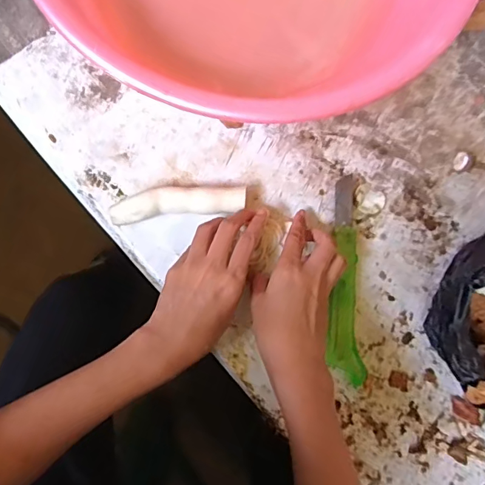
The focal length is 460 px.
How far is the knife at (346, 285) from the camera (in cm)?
44.3
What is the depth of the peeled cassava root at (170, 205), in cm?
45.2
